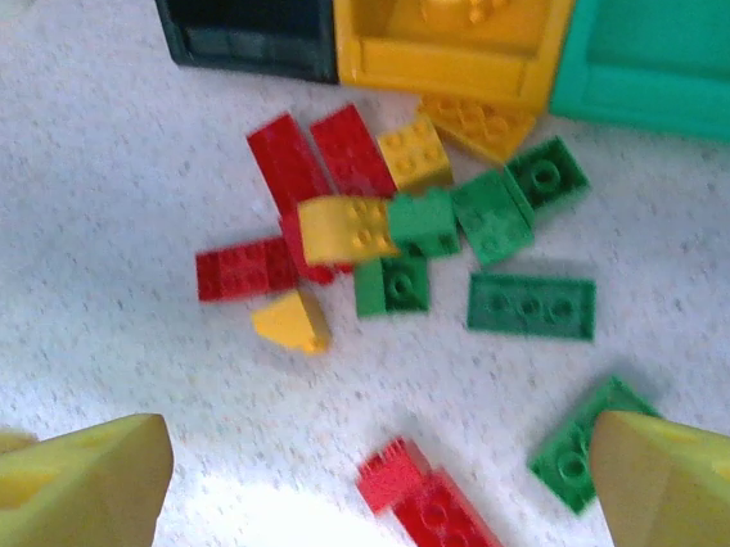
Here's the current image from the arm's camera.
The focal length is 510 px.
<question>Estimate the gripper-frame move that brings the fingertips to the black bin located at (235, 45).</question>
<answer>The TCP reaches the black bin located at (235, 45) after a tool-frame translation of 88 millimetres to the left, 50 millimetres up and 269 millimetres forward.</answer>
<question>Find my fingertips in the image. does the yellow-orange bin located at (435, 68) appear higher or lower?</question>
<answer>In the image, the yellow-orange bin located at (435, 68) appears higher than the fingertips.</answer>
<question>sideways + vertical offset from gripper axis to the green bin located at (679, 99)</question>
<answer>Go 149 millimetres to the right and 31 millimetres up.</answer>
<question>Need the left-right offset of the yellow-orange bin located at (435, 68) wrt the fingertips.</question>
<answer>From here, 32 millimetres to the right.</answer>
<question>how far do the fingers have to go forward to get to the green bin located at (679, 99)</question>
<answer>186 millimetres from the fingertips.</answer>
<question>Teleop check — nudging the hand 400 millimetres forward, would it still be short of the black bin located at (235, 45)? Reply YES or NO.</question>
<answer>NO</answer>
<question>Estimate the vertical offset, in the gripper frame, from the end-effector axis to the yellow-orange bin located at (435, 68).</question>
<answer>Shift 41 millimetres up.</answer>
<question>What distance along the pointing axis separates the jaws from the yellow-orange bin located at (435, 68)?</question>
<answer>Something like 226 millimetres.</answer>
